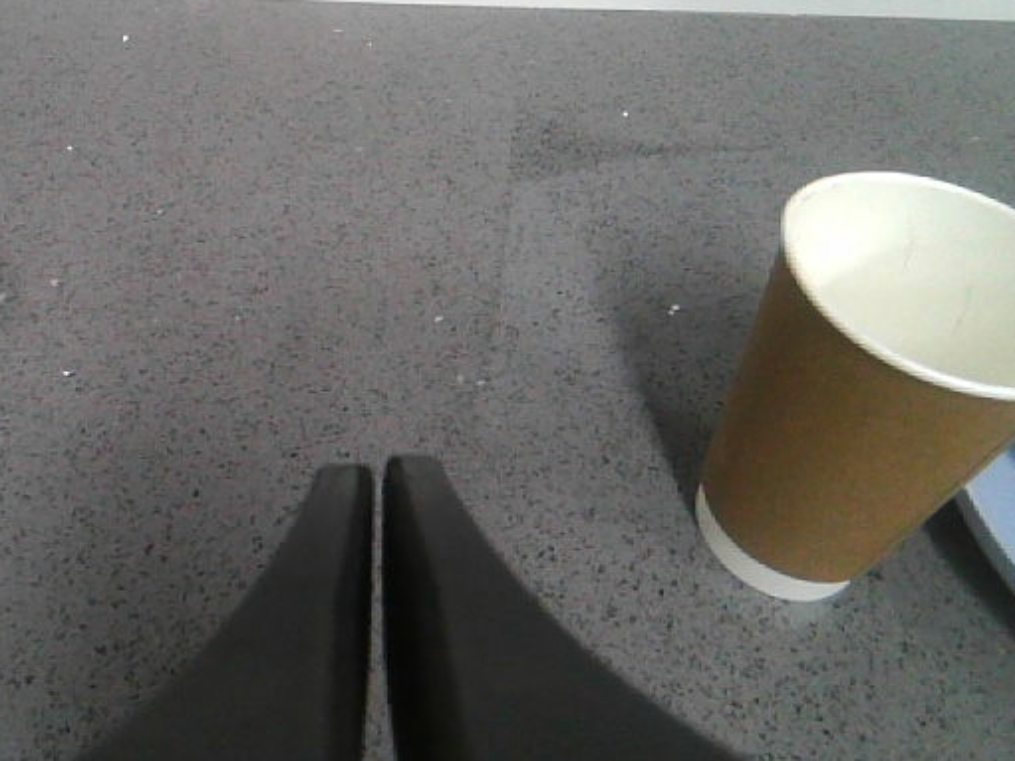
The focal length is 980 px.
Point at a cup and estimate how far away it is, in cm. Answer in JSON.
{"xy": [880, 388], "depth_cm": 26.3}
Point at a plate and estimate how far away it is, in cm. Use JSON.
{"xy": [996, 497], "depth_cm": 35.6}
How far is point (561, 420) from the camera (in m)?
0.39
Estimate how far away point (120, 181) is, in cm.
48.0
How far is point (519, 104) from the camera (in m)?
0.55
